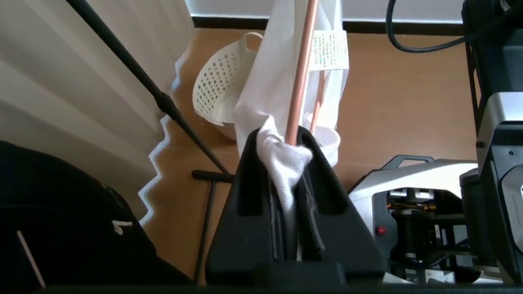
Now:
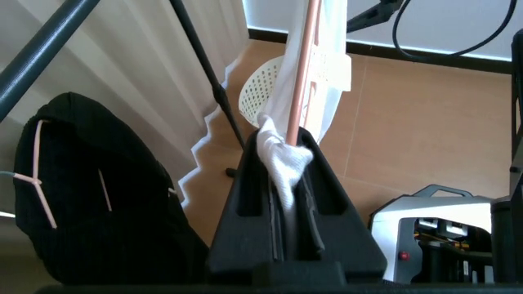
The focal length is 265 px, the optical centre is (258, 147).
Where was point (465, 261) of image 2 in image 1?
[436, 225]
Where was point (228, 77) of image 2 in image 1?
[179, 72]
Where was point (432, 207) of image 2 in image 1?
[401, 178]
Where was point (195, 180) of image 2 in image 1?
[157, 189]
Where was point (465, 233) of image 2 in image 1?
[431, 197]
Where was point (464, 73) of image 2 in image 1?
[412, 39]
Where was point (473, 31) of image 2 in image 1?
out of view
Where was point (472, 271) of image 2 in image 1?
[441, 230]
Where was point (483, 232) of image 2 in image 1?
[447, 194]
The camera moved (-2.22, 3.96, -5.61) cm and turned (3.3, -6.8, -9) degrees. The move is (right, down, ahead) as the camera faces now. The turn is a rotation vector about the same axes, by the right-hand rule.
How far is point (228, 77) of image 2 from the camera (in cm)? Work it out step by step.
Match in image 1: (179, 72)
Lens distortion: small
Corrected for the turn = (179, 72) rotated by (-3.3, 6.8, 9) degrees = (224, 81)
Disparity in x = 224 - 228 = -4 px, too small to triangulate
Depth by eye ≈ 161.5 cm
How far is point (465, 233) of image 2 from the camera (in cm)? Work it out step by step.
Match in image 1: (431, 197)
Lens distortion: small
Corrected for the turn = (431, 197) rotated by (-3.3, 6.8, 9) degrees = (470, 250)
Disparity in y = 250 - 233 = 17 px
Pixels from centre = 250 - 147 = 103 px
Depth = (focal length · move down - pixels from centre · move ahead) / disparity = (265 · 3.96 - 103 · (-5.61)) / 17 = (1049.4 - (-577.83)) / 17 = 1627.23 / 17 = 95.7 cm
